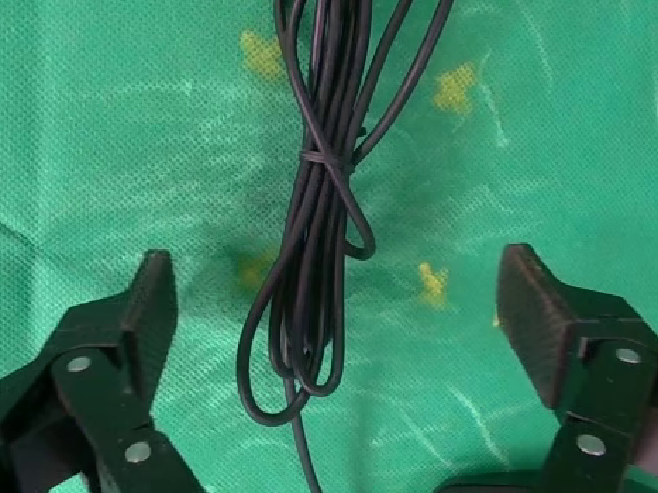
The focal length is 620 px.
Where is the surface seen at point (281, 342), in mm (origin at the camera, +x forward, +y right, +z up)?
(171, -14, -27)

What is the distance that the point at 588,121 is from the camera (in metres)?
0.20

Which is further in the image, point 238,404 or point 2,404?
point 238,404

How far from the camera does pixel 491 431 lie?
21.5 cm

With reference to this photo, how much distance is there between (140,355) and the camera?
0.12 meters

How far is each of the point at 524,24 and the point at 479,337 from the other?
3.90 inches

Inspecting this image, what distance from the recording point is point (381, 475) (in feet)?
0.68

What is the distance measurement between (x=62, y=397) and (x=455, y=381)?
0.14m

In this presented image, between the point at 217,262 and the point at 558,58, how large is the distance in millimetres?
122

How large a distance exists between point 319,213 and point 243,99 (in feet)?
0.13

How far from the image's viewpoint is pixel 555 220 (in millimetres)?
204

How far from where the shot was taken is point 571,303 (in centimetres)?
12.8

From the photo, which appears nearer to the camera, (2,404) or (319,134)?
(2,404)

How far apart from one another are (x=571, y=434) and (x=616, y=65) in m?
0.15

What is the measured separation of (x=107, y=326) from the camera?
117mm

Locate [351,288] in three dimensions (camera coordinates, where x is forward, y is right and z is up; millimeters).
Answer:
(191, 7, -13)

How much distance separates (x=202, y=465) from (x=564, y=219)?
141mm

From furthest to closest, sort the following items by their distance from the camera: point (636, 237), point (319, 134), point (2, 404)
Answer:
point (636, 237) > point (319, 134) > point (2, 404)

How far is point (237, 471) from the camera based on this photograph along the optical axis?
193mm

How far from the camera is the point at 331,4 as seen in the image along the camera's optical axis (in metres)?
0.15

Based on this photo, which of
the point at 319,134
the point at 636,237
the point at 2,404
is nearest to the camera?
the point at 2,404

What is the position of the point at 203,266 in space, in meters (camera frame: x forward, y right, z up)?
(0.178, -0.037, -0.006)
